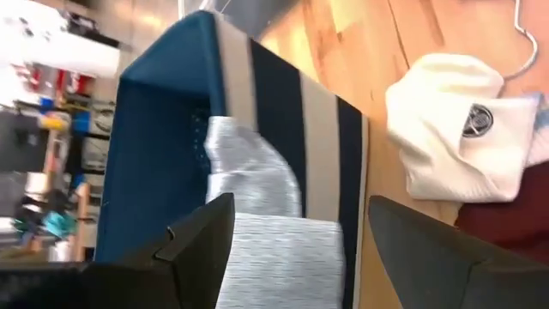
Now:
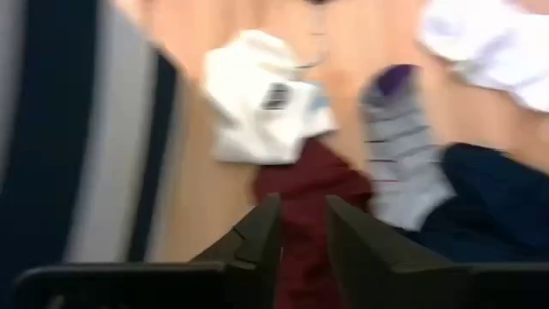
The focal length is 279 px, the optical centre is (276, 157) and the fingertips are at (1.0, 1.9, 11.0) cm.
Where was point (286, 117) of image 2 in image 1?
[493, 144]
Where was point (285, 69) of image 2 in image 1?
[481, 87]
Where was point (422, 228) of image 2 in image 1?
out of view
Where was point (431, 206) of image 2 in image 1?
out of view
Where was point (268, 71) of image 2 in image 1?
[459, 94]
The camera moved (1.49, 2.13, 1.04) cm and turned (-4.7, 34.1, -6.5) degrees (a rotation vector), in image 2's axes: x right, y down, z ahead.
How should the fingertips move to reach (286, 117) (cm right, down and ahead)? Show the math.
Match in image 1: (493, 144)
Lens distortion: small
Corrected for the turn = (493, 144) rotated by (4.7, -34.1, 6.5) degrees = (296, 137)
Parallax in y = 137 − 117 = 20 px
Pixels from centre = 137 − 157 = -20 px
Depth = (focal length × move down − pixels from centre × move ahead) / parallax = (279 × 2.13 − (-20) × 1.04) / 20 = (594.27 − (-20.8)) / 20 = 615.07 / 20 = 30.8 cm
Right of the camera = (x − centre x) × depth / focal length = (286 − 276) × 30.8 / 279 = 1.1 cm
Down from the camera = (y − centre y) × depth / focal length = (117 − 157) × 30.8 / 279 = -4.4 cm
Offset = (right, down, depth) − fingertips = (1.1, -4.4, 30.8) − (1.0, 1.9, 11.0) = (0.1, -6.3, 19.8) cm
Between the fingers? no
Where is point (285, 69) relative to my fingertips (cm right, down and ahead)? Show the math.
Match in image 1: (481, 87)
Lens distortion: small
Corrected for the turn = (481, 87) rotated by (4.7, -34.1, 6.5) degrees = (295, 89)
Parallax in y = 89 − 69 = 20 px
Pixels from centre = 89 − 157 = -68 px
Depth = (focal length × move down − pixels from centre × move ahead) / parallax = (279 × 2.13 − (-68) × 1.04) / 20 = (594.27 − (-70.72)) / 20 = 664.99 / 20 = 33.2 cm
Right of the camera = (x − centre x) × depth / focal length = (285 − 276) × 33.2 / 279 = 1.1 cm
Down from the camera = (y − centre y) × depth / focal length = (69 − 157) × 33.2 / 279 = -10.5 cm
Offset = (right, down, depth) − fingertips = (1.1, -10.5, 33.2) − (1.0, 1.9, 11.0) = (0.1, -12.4, 22.2) cm
Between the fingers? no
